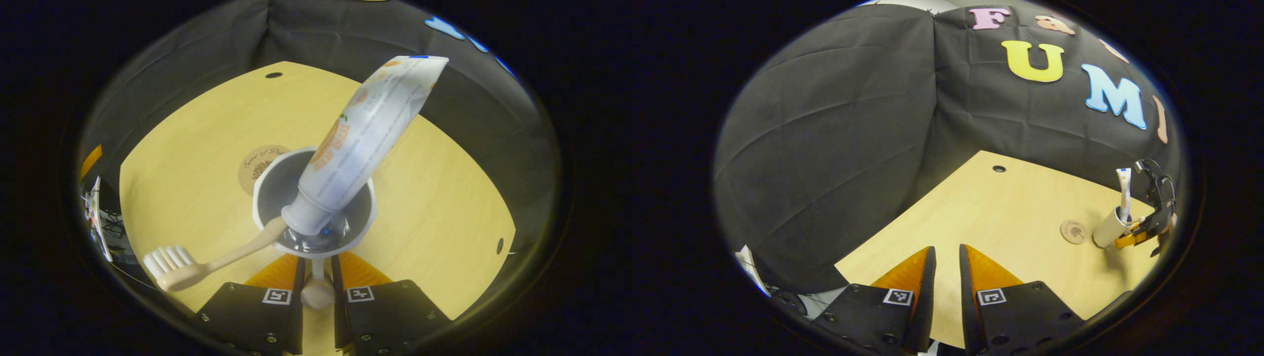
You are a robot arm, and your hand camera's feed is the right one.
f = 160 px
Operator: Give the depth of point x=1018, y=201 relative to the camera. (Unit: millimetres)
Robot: Measured from the camera, point x=1018, y=201 is 435 millimetres away.
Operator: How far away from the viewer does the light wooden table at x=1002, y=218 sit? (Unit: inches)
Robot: In this image, the depth of the light wooden table at x=1002, y=218 is roughly 15.0 inches.
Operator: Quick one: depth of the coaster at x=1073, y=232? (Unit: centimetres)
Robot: From where the picture was taken, the coaster at x=1073, y=232 is about 30.7 centimetres away.
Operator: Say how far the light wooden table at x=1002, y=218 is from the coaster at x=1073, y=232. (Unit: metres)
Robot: The Euclidean distance from the light wooden table at x=1002, y=218 to the coaster at x=1073, y=232 measures 0.226 metres.
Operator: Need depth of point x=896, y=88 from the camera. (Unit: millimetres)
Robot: Point x=896, y=88 has a depth from the camera of 709 millimetres.
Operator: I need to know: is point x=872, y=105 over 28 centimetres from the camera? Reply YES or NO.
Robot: YES
